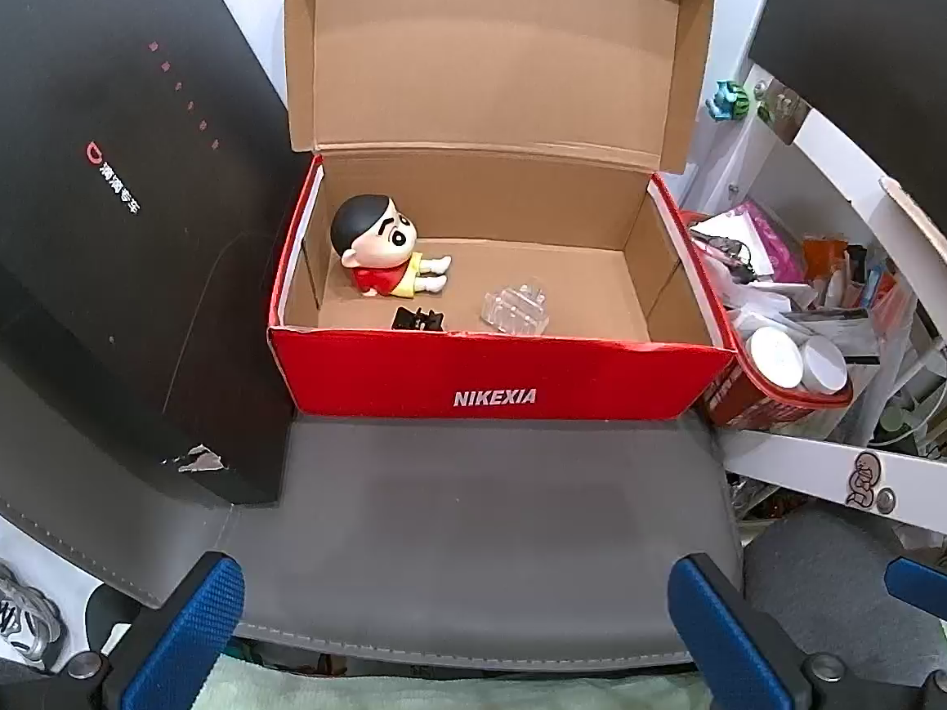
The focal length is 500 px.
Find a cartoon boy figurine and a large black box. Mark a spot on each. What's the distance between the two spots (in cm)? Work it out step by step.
Cartoon boy figurine: at (375, 237), depth ≈ 38.0 cm
Large black box: at (117, 248), depth ≈ 19.4 cm
Offset across the image ≈ 11.8 cm
Depth offset = 38.0 − 19.4 = 18.6 cm
Total distance = √(offset across the image² + depth offset²) = √(11.8² + 18.6²) = 22.0 cm
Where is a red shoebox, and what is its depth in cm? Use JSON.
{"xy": [498, 71], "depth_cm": 34.5}
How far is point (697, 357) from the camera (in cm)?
31.4
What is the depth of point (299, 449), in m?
0.355
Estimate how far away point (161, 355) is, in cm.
22.4
